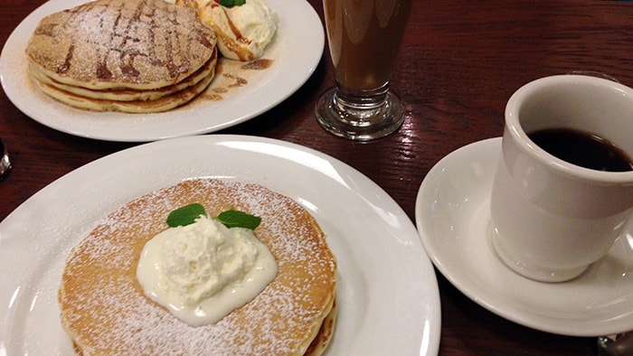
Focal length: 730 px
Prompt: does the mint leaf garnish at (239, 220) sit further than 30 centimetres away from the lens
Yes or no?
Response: Yes.

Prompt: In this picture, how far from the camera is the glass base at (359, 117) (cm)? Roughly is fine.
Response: 51 centimetres.

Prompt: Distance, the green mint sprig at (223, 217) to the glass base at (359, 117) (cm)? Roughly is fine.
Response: 16 centimetres.

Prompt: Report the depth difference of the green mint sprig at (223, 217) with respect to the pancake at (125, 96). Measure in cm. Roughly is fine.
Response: -12 centimetres.

